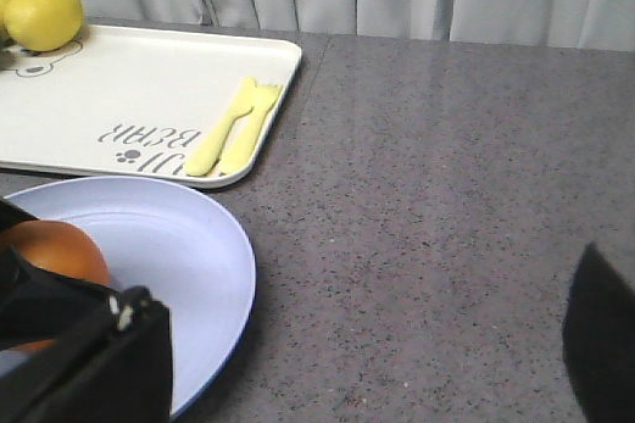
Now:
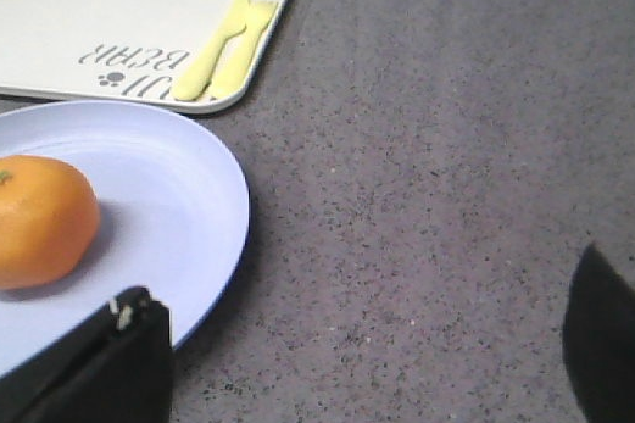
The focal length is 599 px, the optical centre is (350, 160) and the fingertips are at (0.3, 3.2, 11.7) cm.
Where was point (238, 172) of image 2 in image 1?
[245, 241]
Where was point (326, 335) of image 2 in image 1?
[325, 396]
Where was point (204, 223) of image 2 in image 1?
[212, 290]
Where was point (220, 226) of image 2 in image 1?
[227, 292]
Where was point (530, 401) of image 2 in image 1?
out of view
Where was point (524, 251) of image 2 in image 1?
[509, 317]
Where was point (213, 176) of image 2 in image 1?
[221, 245]
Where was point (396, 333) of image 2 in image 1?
[391, 394]
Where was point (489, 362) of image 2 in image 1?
[476, 422]
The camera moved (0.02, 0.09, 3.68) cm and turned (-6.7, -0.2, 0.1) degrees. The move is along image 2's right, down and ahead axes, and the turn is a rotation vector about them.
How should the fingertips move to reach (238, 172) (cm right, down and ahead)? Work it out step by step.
In image 1: (245, 241)
Lens distortion: small, but there's too little parallax to triangulate reliably
Estimated depth ~ 35.3 cm
Right of the camera = (x - centre x) * depth / focal length = (238 - 350) * 35.3 / 599 = -6.6 cm
Down from the camera = (y - centre y) * depth / focal length = (172 - 160) * 35.3 / 599 = 0.7 cm
Offset = (right, down, depth) - fingertips = (-6.6, 0.7, 35.3) - (0.3, 3.2, 11.7) = (-6.9, -2.5, 23.6) cm
Between the fingers? no
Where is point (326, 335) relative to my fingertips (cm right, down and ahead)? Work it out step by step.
In image 1: (325, 396)
Lens distortion: small
Without the rotation = (325, 396) rotated by (6.7, 0.2, -0.1) degrees = (328, 318)
Shift in y = 318 - 335 = -17 px
Pixels from centre = 318 - 160 = 158 px
Depth = (focal length * move down - pixels from centre * move ahead) / shift = (599 * 0.09 - 158 * 3.68) / (-17) = (53.91 - 581.44) / (-17) = -527.53 / (-17) = 31.0 cm
Right of the camera = (x - centre x) * depth / focal length = (326 - 350) * 31.0 / 599 = -1.2 cm
Down from the camera = (y - centre y) * depth / focal length = (335 - 160) * 31.0 / 599 = 9.1 cm
Offset = (right, down, depth) - fingertips = (-1.2, 9.1, 31.0) - (0.3, 3.2, 11.7) = (-1.5, 5.9, 19.3) cm
Between the fingers? no
